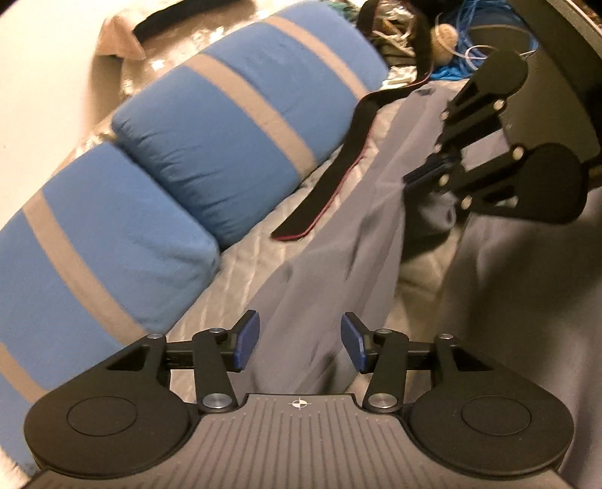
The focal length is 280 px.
**The point at 89,140 vs the point at 408,25: is the first one nearer the camera? Return a boolean.**
True

**Need depth of the quilted bed cover @ 241,278 from the camera. Round it.**
37 cm.

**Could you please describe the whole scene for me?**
The tilted view shows a pale quilted surface with cushions along one side and grey cloth lying across it. A black strap rests near the cloth, and assorted items are gathered at the far end. Gripper jaws show along the bottom edge, and another similar gripper reaches in from the right.

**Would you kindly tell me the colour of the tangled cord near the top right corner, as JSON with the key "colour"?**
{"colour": "blue"}

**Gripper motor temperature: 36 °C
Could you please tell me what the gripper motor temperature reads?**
The gripper motor temperature reads 36 °C.

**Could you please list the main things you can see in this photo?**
I can see two striped cushions, a quilted cover, some grey fabric, a black strap and black gripper parts.

**how much behind the point at 228,352 is the point at 198,230
Round it.**
32 cm.

